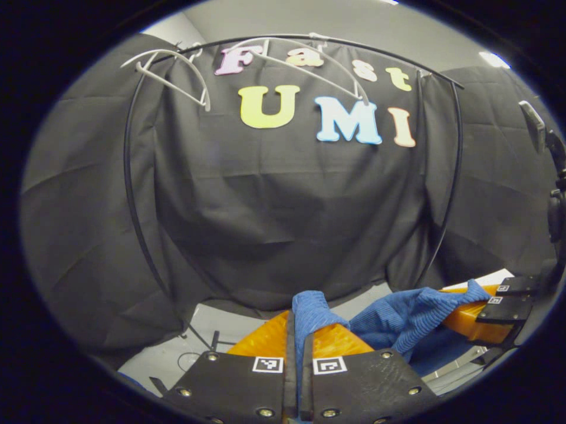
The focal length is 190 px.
Need depth of pixel (243, 133) from the camera. Answer in a sentence. The depth of pixel (243, 133) is 0.80 m.
Of the two, the floor seen at (223, 318) and pixel (363, 118), which one is farther back? Answer in a sentence. Comparing how far the floor seen at (223, 318) and pixel (363, 118) are from the camera, the farther is the floor seen at (223, 318).
quick q: pixel (345, 178) under 0.5 m from the cam? Write 1 for yes and 0 for no. 0
how far away is pixel (392, 151) from the camera in this shot
Answer in a sentence. The camera sees pixel (392, 151) at a depth of 0.79 m.
Pixel (392, 252) vs pixel (346, 178): is the first one nearer the camera? Write 1 for yes and 0 for no. 0
From this vantage point, how far off is pixel (235, 209)? Answer in a sentence. In camera coordinates, pixel (235, 209) has a depth of 0.84 m.
I'd like to know the distance between the floor seen at (223, 318) and pixel (346, 178). Answer in a sentence. The distance of the floor seen at (223, 318) from pixel (346, 178) is about 1.09 m.
What's the 3D distance pixel (345, 178) to pixel (392, 252)? Answer in a sentence. As the crow flies, pixel (345, 178) to pixel (392, 252) is 0.59 m.
